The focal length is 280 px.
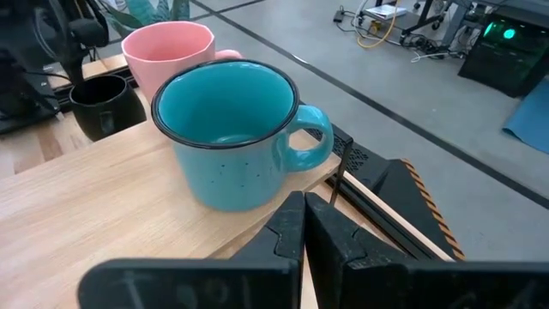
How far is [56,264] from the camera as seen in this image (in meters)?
0.223

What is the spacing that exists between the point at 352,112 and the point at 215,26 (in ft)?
6.389

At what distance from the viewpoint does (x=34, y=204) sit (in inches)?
10.15

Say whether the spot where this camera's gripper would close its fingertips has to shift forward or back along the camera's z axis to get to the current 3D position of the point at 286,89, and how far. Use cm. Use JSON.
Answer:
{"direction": "forward", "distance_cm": 11.6}

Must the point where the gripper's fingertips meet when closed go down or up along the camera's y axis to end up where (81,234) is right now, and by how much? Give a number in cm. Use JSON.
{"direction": "down", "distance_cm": 5.1}

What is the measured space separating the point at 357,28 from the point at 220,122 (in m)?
3.370

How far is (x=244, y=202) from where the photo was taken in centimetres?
25.5

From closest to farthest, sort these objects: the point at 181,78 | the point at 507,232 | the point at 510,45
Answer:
the point at 181,78 < the point at 507,232 < the point at 510,45

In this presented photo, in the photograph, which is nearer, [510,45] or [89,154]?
[89,154]

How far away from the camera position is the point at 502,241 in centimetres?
137.2

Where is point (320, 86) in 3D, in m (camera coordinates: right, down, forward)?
(0.388, -0.569, 2.334)

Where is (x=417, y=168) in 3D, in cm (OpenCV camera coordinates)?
(87.4, 8.5, 170.0)

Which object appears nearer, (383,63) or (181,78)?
(181,78)

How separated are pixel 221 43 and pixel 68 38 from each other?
2651mm

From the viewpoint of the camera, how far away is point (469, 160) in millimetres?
1757

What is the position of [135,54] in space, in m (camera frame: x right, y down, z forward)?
(-0.142, -0.103, 0.288)

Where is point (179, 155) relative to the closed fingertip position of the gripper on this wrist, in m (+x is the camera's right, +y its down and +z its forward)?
(-0.083, -0.018, 0.107)

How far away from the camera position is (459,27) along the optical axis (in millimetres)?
2808

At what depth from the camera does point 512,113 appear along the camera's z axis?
2120 mm

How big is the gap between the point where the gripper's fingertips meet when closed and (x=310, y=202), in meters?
0.015

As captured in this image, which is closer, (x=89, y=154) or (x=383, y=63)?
(x=89, y=154)

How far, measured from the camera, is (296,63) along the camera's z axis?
257.8cm

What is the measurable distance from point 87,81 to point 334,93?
1.984 meters

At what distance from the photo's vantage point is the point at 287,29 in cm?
309.3

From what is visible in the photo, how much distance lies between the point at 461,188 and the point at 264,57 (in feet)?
6.328

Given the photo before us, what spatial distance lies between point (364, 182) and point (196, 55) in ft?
2.224

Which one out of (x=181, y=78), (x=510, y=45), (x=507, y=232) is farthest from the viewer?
(x=510, y=45)
